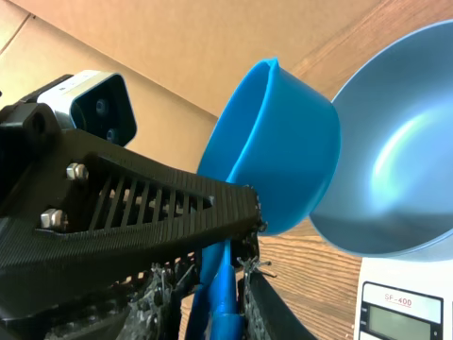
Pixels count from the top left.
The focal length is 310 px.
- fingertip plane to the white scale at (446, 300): 8.0 centimetres
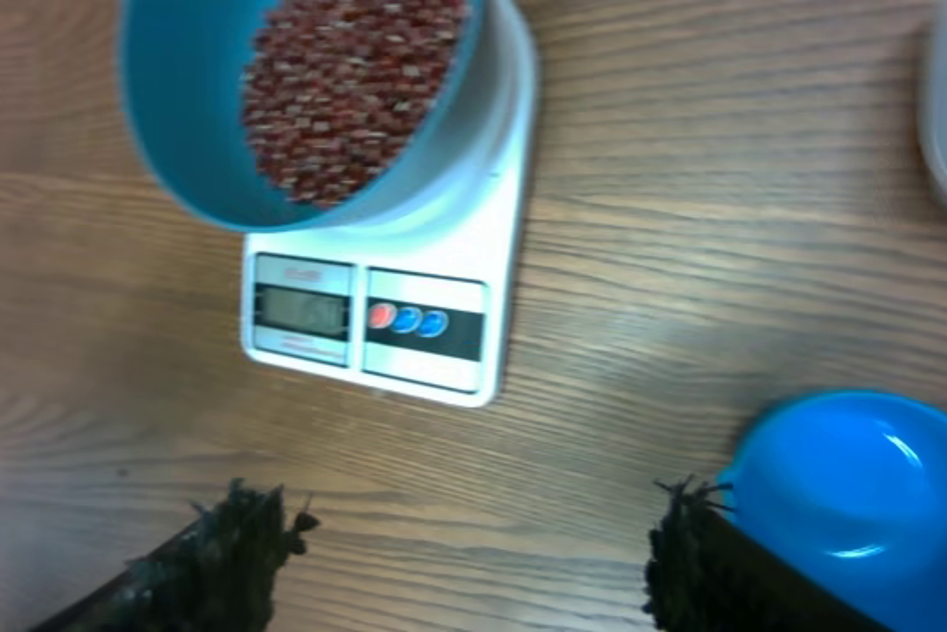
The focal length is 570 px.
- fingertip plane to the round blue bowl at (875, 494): 11.0 centimetres
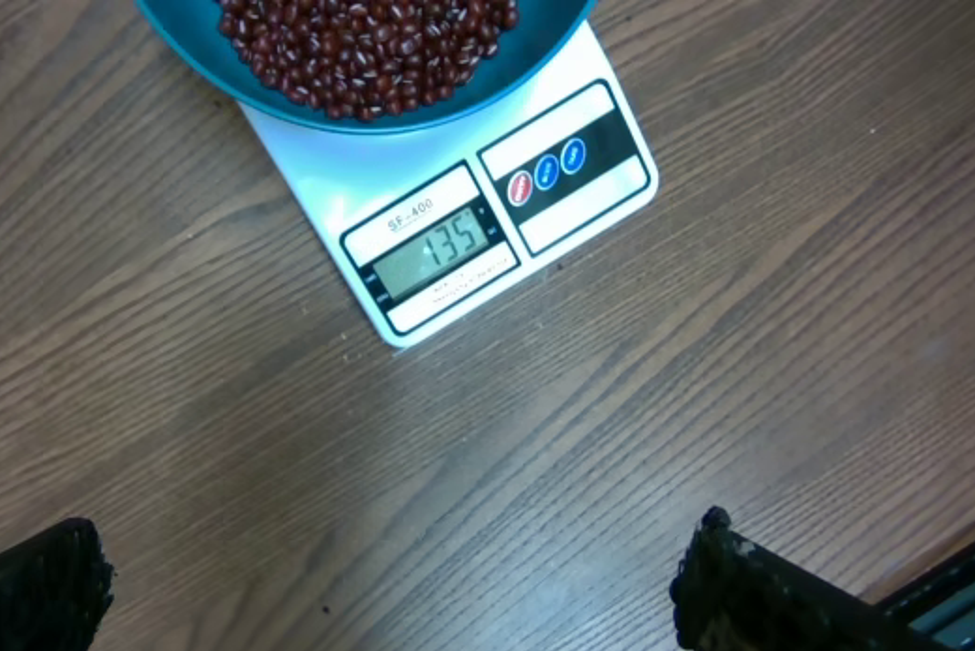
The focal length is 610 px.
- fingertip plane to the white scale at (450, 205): 20.8 centimetres
